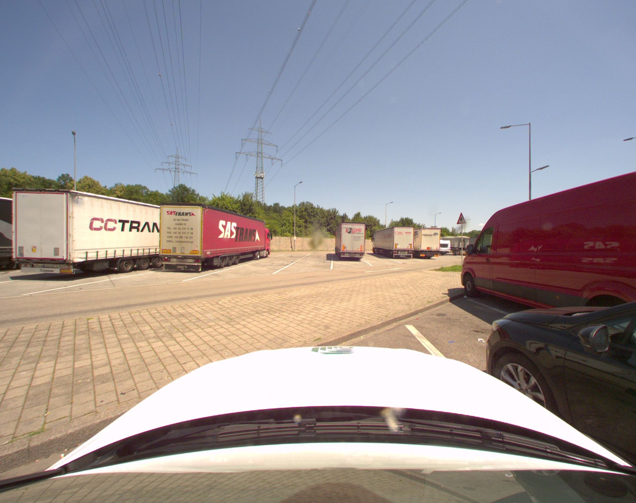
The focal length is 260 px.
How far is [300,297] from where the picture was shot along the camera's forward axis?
23.8ft

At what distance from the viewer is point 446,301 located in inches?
282

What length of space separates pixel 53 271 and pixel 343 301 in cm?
1366

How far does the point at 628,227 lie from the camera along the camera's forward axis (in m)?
3.27

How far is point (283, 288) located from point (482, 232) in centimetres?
669

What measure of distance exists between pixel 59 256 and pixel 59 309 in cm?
723

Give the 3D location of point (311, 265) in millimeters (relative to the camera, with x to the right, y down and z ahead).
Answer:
(-444, 1133, 21693)

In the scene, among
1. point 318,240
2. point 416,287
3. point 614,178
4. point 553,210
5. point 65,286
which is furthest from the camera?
point 318,240

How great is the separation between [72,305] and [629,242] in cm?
1167

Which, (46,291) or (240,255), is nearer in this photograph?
(46,291)

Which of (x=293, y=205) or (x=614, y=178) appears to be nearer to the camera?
(x=614, y=178)

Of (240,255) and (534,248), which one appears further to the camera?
(240,255)

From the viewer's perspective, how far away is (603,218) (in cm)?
362

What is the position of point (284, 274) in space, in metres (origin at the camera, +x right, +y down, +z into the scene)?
(-1.90, 1.34, 15.31)

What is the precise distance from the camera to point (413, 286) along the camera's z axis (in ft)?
30.1

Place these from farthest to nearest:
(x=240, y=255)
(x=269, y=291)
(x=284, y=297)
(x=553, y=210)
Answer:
(x=240, y=255) > (x=269, y=291) > (x=284, y=297) > (x=553, y=210)

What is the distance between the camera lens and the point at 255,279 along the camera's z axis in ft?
42.6

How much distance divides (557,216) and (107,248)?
17827 mm

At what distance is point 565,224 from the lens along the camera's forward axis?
429cm

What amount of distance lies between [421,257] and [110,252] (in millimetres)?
33335

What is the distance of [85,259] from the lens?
12.7m

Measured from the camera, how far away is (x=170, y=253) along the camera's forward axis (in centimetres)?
1553

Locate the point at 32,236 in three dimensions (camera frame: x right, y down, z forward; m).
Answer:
(-12.64, -0.67, 12.08)
